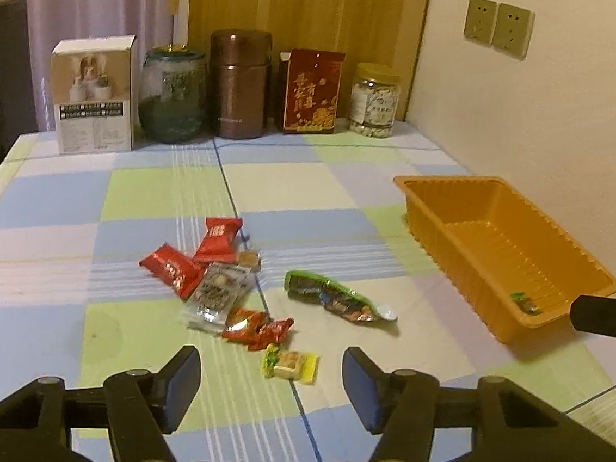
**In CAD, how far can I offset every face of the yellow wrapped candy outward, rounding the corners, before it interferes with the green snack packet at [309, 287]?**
5.3 centimetres

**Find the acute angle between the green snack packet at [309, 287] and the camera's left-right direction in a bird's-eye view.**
19 deg

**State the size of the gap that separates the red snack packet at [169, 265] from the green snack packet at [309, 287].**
8.2 centimetres

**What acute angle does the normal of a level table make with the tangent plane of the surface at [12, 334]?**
90 deg

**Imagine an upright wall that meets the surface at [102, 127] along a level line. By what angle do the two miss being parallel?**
0 deg

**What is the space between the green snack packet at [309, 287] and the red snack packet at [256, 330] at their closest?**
2.8 centimetres

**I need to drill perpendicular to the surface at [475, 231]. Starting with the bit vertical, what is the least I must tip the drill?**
3 deg

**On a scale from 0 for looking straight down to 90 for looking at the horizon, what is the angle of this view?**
56 deg

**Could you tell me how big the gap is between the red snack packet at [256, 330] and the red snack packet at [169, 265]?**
5.1 centimetres

